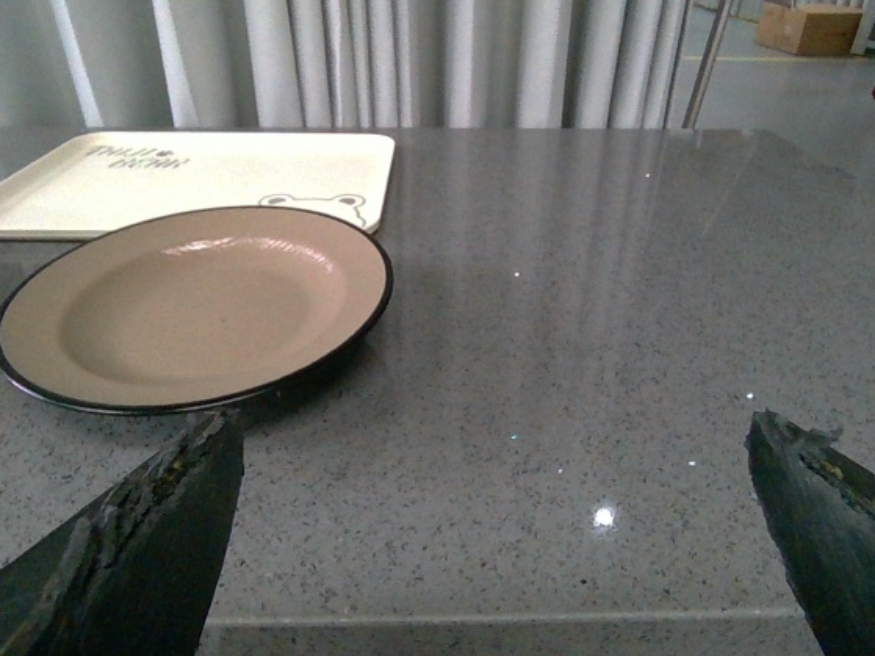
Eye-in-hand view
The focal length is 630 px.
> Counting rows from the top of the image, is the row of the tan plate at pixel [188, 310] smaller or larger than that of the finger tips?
Smaller
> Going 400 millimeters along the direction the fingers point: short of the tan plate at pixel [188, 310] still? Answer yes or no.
No
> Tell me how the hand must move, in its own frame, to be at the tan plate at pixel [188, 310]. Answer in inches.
Left: 6.5 inches; down: 5.6 inches; forward: 10.3 inches
